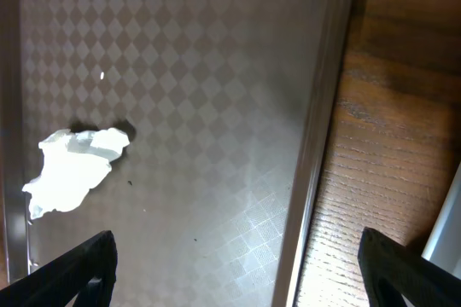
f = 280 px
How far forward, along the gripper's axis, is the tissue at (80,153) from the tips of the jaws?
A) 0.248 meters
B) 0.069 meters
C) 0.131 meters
C)
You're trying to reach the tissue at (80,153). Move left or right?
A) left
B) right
A)
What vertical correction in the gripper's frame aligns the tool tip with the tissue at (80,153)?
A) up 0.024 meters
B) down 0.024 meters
B)
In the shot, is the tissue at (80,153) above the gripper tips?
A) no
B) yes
B)
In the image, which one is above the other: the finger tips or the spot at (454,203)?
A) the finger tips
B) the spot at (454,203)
B)
